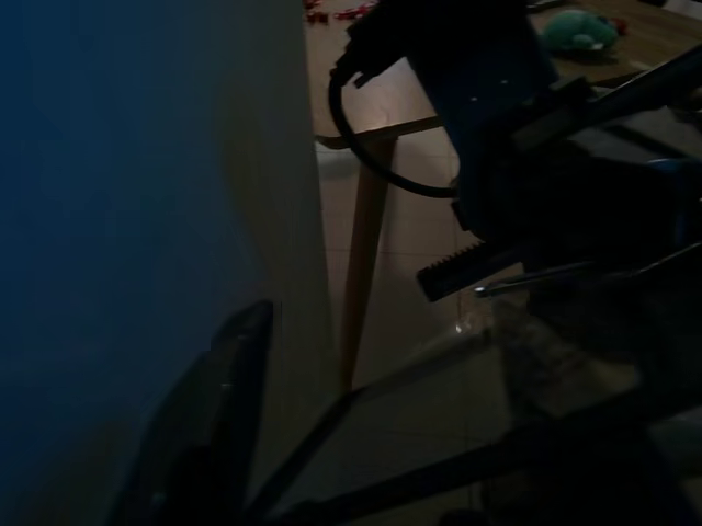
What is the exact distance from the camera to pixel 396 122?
500mm

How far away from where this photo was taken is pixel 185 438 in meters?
0.069

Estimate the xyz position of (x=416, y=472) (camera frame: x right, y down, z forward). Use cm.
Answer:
(1.1, 3.8, 7.8)

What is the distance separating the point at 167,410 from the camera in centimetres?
7.5

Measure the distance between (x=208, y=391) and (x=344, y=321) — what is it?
661mm

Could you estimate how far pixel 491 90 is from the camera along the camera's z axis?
16.6cm

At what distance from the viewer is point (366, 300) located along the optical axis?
70.7cm

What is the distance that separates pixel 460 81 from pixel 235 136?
4.00 inches

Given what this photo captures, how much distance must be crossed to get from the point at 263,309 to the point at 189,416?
0.034 m

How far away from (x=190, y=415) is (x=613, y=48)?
2.789 feet

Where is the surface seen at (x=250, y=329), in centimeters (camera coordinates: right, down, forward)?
(-2.2, 1.4, 9.3)

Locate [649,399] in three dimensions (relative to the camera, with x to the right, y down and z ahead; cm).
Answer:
(5.0, 2.3, 7.2)

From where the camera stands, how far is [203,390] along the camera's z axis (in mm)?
77

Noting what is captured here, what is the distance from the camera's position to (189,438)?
0.069 meters

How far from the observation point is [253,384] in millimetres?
87

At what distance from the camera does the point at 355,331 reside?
73.3 centimetres
